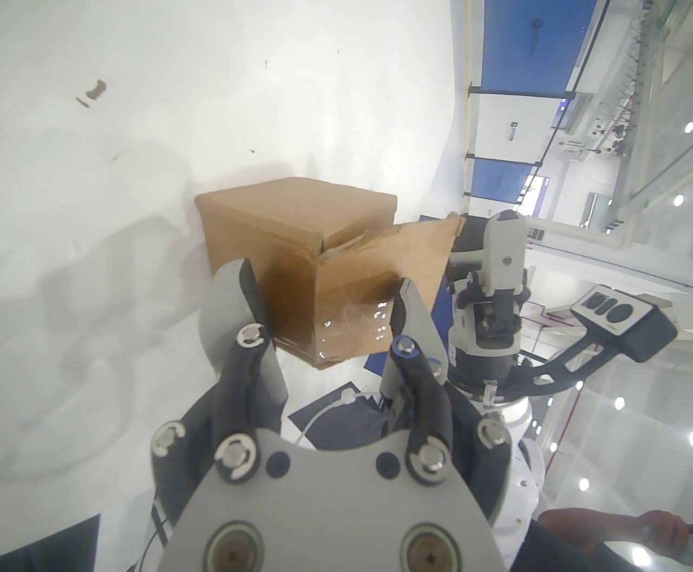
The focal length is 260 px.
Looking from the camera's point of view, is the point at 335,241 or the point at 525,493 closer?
the point at 335,241

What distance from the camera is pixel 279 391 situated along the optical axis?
92 mm

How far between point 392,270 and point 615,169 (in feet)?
23.113

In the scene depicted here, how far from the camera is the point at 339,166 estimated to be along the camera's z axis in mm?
237

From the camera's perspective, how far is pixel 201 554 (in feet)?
0.148

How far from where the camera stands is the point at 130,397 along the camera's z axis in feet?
0.441

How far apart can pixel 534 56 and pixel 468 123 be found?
3.938 feet

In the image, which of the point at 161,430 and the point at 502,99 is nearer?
the point at 161,430

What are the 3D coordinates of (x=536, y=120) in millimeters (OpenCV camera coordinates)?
(2429, -2003, 2963)

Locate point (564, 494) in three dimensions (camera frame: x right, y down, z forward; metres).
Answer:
(4.370, 3.995, 4.478)

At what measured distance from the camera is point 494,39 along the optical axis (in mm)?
2355

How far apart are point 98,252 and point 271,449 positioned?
10.9cm

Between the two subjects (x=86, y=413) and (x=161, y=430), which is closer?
(x=161, y=430)

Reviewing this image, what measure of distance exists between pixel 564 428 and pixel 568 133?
5.977 meters

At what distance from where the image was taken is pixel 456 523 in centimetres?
5.0

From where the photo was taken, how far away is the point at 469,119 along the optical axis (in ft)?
11.351

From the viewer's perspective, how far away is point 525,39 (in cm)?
220.5
